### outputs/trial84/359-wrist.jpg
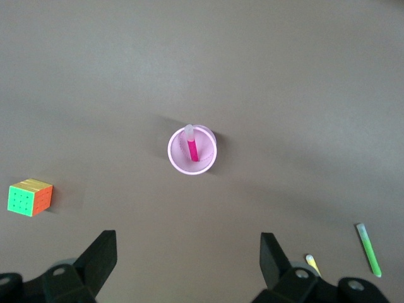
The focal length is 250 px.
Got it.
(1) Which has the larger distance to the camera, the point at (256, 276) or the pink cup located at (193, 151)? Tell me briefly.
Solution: The point at (256, 276) is deeper.
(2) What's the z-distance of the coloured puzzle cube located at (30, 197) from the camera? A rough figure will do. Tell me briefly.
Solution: The camera is 54cm from the coloured puzzle cube located at (30, 197).
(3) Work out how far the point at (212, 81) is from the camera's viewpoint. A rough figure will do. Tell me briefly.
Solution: 52cm.
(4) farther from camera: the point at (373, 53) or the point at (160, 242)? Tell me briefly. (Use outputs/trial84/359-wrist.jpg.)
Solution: I'd go with the point at (160, 242).
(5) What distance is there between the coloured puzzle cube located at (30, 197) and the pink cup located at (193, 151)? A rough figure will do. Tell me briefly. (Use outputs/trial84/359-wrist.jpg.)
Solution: Roughly 38cm.
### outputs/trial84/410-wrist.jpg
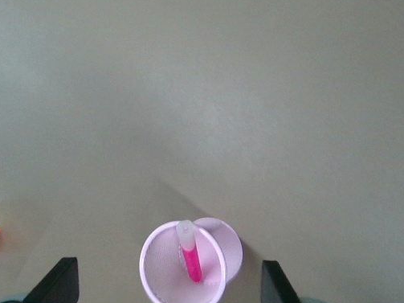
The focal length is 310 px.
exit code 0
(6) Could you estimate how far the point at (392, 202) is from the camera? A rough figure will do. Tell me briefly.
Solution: I'd say 33cm.
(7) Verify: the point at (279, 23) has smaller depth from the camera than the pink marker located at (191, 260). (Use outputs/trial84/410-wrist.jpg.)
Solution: no
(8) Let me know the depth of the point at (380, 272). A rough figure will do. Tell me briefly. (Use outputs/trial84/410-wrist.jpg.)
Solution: Maybe 33cm.
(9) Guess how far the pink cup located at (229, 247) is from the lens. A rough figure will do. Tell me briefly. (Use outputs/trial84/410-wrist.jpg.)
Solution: Somewhere near 37cm.
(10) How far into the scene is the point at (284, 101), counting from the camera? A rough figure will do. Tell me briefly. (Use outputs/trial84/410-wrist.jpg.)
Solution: It's about 38cm away.
